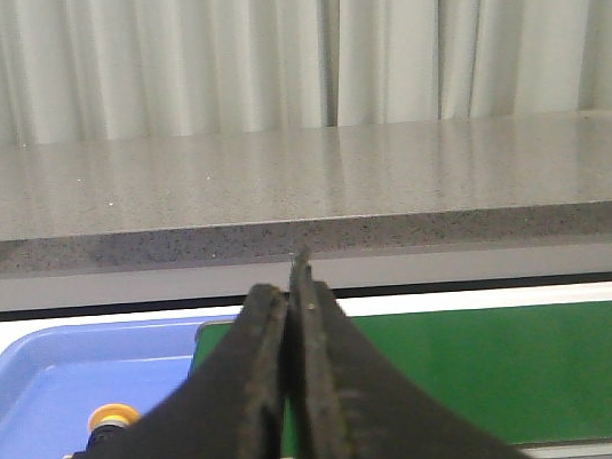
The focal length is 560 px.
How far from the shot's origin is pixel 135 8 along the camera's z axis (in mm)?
1080

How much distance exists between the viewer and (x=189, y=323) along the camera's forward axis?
1.746 ft

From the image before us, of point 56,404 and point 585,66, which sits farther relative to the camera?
point 585,66

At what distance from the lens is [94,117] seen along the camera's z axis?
1.148m

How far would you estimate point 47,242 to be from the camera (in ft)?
1.960

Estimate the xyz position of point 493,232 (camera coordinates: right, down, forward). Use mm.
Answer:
(201, 3, 614)

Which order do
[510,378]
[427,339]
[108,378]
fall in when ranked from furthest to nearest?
1. [108,378]
2. [427,339]
3. [510,378]

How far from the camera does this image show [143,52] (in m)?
1.118

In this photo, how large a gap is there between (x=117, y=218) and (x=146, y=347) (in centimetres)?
18.7

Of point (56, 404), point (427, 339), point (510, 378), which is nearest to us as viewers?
point (510, 378)

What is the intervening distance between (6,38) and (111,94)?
214 mm

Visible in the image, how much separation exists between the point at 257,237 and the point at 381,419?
54.0 centimetres

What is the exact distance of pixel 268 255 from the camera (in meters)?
0.617

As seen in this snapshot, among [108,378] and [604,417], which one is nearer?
[604,417]

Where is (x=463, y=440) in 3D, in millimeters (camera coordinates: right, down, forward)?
(18, 24, 67)

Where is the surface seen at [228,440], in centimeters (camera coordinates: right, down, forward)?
(-0.9, 2.4, 6.7)

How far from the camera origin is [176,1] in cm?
107.8

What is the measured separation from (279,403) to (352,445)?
3.9 centimetres

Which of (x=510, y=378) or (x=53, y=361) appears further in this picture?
(x=53, y=361)

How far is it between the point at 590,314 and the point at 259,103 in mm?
852

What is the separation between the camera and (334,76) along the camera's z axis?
45.77 inches

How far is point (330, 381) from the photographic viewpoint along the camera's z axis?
0.079 m

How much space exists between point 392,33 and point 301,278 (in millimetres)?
1088
